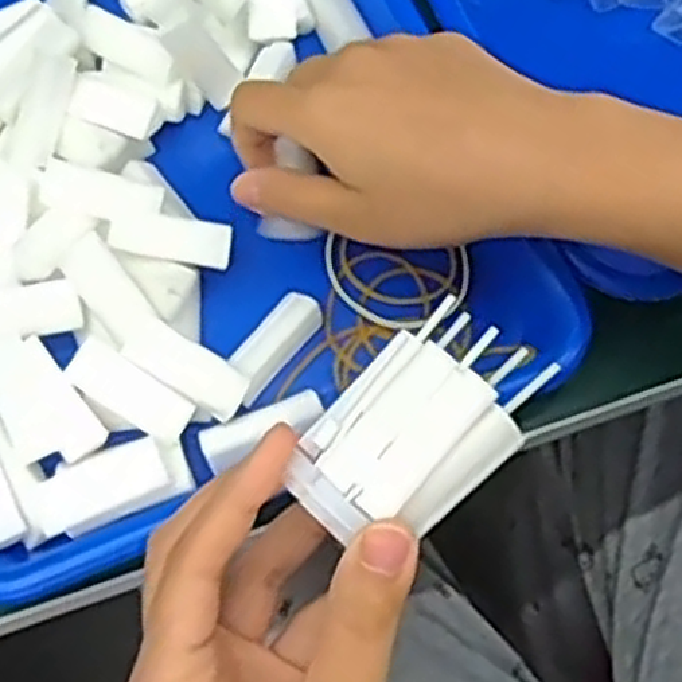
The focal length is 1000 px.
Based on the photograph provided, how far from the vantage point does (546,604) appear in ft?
2.292

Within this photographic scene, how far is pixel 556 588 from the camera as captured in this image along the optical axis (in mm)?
692

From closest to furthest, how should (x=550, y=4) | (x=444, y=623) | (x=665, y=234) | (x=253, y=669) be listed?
(x=253, y=669), (x=665, y=234), (x=550, y=4), (x=444, y=623)

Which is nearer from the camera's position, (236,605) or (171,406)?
(236,605)

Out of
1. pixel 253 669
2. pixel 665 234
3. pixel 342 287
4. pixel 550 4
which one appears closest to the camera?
pixel 253 669

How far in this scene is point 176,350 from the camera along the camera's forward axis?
1.150 feet

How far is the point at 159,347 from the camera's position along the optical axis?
0.349 meters

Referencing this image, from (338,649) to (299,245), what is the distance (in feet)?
0.600

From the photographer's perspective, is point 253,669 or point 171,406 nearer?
point 253,669

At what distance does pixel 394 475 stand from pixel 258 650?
7.4cm

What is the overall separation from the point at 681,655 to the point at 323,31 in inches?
14.69

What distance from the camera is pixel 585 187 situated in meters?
0.321

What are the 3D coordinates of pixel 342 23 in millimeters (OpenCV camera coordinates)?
(1, -142, 440)

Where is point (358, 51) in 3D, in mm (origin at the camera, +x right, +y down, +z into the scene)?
(6, -104, 357)

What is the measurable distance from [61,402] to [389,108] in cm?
15.6

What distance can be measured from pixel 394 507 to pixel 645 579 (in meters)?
0.360

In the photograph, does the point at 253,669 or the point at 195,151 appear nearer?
the point at 253,669

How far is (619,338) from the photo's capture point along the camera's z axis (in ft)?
1.331

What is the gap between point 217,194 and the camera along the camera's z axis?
0.408 metres

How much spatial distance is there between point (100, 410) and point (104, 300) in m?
0.039

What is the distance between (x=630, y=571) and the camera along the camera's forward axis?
585mm

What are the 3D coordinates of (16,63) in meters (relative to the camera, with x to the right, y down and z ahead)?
(-0.136, -0.116, 0.405)

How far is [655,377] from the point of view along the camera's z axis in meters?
0.401
